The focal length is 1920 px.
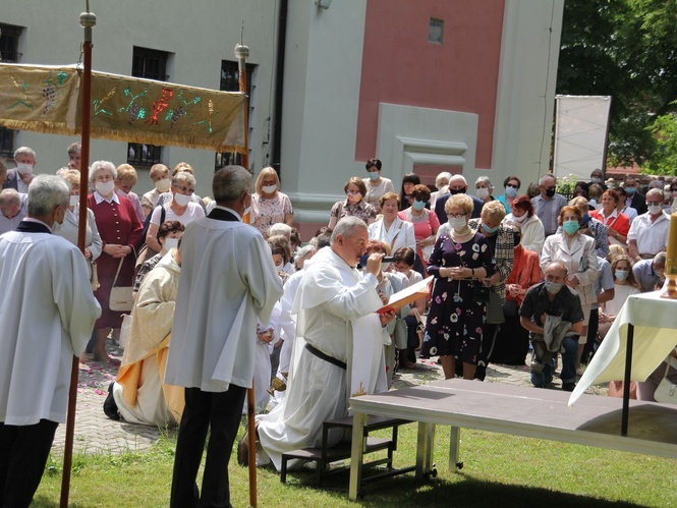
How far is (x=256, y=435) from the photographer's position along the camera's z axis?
13638 millimetres

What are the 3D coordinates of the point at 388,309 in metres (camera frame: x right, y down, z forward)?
(0.35, 0.39, 13.50)

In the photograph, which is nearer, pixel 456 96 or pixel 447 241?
pixel 447 241

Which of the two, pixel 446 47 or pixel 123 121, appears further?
pixel 446 47

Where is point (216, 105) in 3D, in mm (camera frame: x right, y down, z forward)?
(-777, -945, 12179)

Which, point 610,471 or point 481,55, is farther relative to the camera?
point 481,55

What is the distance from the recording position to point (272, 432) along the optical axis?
13.6 m

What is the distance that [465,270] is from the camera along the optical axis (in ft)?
61.0

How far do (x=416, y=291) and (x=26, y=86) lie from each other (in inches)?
140

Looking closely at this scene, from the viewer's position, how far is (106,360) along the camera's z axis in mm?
20196

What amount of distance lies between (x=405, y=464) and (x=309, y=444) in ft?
3.96

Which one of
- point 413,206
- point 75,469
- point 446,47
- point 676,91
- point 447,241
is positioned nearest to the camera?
point 75,469

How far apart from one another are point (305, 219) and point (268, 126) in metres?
1.92

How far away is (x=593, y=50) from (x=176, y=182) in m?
48.3

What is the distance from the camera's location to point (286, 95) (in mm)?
32541

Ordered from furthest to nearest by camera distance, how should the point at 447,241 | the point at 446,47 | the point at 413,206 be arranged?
1. the point at 446,47
2. the point at 413,206
3. the point at 447,241

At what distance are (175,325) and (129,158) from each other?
694 inches

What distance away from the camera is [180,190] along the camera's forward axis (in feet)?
66.7

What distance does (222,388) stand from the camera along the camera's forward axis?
434 inches

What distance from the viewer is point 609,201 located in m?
27.0

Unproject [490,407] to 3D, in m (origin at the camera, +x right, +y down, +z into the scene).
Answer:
(0.97, 0.98, 12.22)

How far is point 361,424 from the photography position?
491 inches

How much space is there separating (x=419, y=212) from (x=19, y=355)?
13414 millimetres
